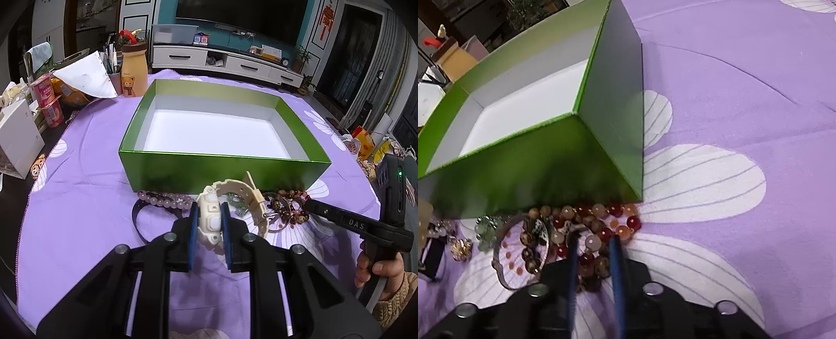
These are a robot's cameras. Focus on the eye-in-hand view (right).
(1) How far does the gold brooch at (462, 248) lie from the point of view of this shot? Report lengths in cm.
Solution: approx. 16.9 cm
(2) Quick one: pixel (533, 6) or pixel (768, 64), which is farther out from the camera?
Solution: pixel (533, 6)
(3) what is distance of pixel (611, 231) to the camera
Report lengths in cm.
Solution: approx. 13.6 cm
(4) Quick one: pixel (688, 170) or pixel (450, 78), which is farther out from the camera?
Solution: pixel (450, 78)
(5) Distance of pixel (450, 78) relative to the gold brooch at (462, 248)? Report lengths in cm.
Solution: approx. 37.2 cm
